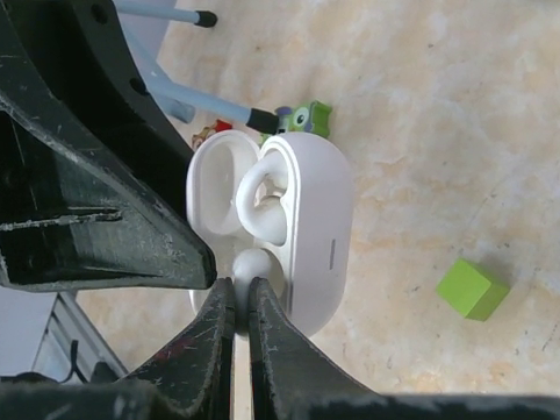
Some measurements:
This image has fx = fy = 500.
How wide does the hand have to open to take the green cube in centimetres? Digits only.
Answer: 3.3
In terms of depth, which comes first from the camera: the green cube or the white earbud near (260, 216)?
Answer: white earbud
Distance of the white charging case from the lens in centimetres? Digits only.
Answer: 13.8
